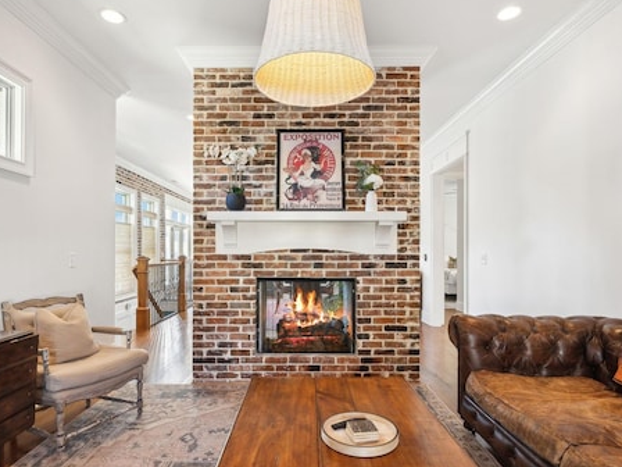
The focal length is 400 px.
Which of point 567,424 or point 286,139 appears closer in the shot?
point 567,424

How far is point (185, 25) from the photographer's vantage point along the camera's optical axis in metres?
3.03

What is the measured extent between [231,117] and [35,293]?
6.82 ft

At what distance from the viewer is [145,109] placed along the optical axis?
184 inches

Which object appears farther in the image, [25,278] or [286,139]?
[286,139]

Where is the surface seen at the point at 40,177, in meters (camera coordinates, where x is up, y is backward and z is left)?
(0.41, -2.86, 2.00)

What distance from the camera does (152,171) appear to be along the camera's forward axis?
796 cm

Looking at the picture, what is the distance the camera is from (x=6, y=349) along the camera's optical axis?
186cm

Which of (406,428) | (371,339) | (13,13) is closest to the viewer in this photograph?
(406,428)

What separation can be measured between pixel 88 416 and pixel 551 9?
4347 millimetres

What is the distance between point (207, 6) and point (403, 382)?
2772 millimetres

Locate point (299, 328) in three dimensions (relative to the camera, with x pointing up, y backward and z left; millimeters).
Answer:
(-858, -3495, 112)

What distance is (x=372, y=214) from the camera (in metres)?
3.31

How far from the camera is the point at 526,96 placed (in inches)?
144

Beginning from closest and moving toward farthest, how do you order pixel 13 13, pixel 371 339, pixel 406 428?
1. pixel 406 428
2. pixel 13 13
3. pixel 371 339

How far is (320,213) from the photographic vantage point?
10.8 ft

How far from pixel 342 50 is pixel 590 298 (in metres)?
2.55

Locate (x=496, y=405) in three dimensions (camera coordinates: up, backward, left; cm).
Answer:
(-88, -203, -95)

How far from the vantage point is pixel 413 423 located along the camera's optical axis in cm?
166

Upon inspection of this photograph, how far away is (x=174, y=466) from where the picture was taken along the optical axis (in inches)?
81.0

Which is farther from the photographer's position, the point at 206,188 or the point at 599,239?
the point at 206,188

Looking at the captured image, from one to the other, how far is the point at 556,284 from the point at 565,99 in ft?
4.67

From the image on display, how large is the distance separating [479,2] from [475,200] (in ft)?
7.57
